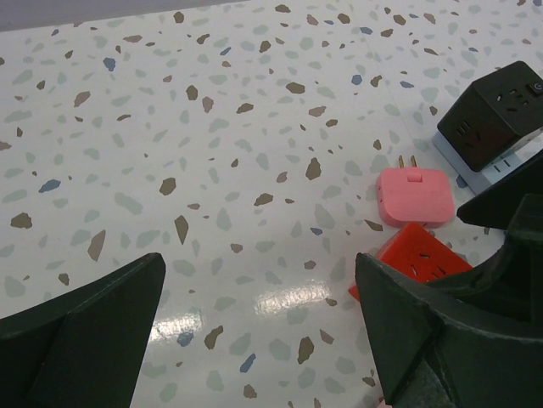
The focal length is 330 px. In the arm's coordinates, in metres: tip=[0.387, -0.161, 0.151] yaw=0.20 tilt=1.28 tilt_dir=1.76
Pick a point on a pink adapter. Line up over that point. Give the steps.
Pink adapter: pixel (413, 195)
Going straight down, the gripper lands at: (262, 306)
Gap right in the image ~ 0.137 m
Gap up in the image ~ 0.096 m
Image right, in the arm's axes = (cos(yaw), sin(yaw)) = (cos(0.20), sin(0.20)) = (0.980, 0.199)
Image up, in the arm's axes = (-sin(yaw), cos(yaw)) = (-0.199, 0.980)
Move = gap right * image right + gap up * image up = 0.137 * (0.980, 0.199) + 0.096 * (-0.199, 0.980) = (0.115, 0.121) m
Goal = tip + move = (0.387, -0.161) + (0.115, 0.121) = (0.502, -0.040) m
Distance to move = sqrt(0.115**2 + 0.121**2) = 0.167 m
Lined up to begin with (within 0.02 m)? 0.167 >= 0.02, so no
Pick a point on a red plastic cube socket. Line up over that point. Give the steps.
Red plastic cube socket: pixel (413, 252)
Going straight down, the gripper lands at: (262, 306)
Gap right in the image ~ 0.108 m
Gap up in the image ~ 0.028 m
Image right, in the arm's axes = (cos(yaw), sin(yaw)) = (cos(0.20), sin(0.20)) = (0.980, 0.199)
Image up, in the arm's axes = (-sin(yaw), cos(yaw)) = (-0.199, 0.980)
Move = gap right * image right + gap up * image up = 0.108 * (0.980, 0.199) + 0.028 * (-0.199, 0.980) = (0.100, 0.049) m
Goal = tip + move = (0.387, -0.161) + (0.100, 0.049) = (0.487, -0.112) m
Distance to move = sqrt(0.100**2 + 0.049**2) = 0.111 m
Lined up to begin with (within 0.02 m)? 0.111 >= 0.02, so no
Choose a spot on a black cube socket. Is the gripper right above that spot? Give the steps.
Black cube socket: pixel (495, 118)
Going straight down, the gripper lands at: (262, 306)
Gap right in the image ~ 0.182 m
Gap up in the image ~ 0.129 m
Image right, in the arm's axes = (cos(yaw), sin(yaw)) = (cos(0.20), sin(0.20)) = (0.980, 0.199)
Image up, in the arm's axes = (-sin(yaw), cos(yaw)) = (-0.199, 0.980)
Move = gap right * image right + gap up * image up = 0.182 * (0.980, 0.199) + 0.129 * (-0.199, 0.980) = (0.153, 0.163) m
Goal = tip + move = (0.387, -0.161) + (0.153, 0.163) = (0.540, 0.002) m
Distance to move = sqrt(0.153**2 + 0.163**2) = 0.224 m
Lined up (within 0.02 m)? 0.224 >= 0.02, so no
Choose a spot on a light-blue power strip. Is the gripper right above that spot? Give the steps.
Light-blue power strip: pixel (479, 180)
Going straight down, the gripper lands at: (262, 306)
Gap right in the image ~ 0.203 m
Gap up in the image ~ 0.111 m
Image right, in the arm's axes = (cos(yaw), sin(yaw)) = (cos(0.20), sin(0.20)) = (0.980, 0.199)
Image up, in the arm's axes = (-sin(yaw), cos(yaw)) = (-0.199, 0.980)
Move = gap right * image right + gap up * image up = 0.203 * (0.980, 0.199) + 0.111 * (-0.199, 0.980) = (0.177, 0.149) m
Goal = tip + move = (0.387, -0.161) + (0.177, 0.149) = (0.564, -0.012) m
Distance to move = sqrt(0.177**2 + 0.149**2) = 0.231 m
Lined up (within 0.02 m)? 0.231 >= 0.02, so no
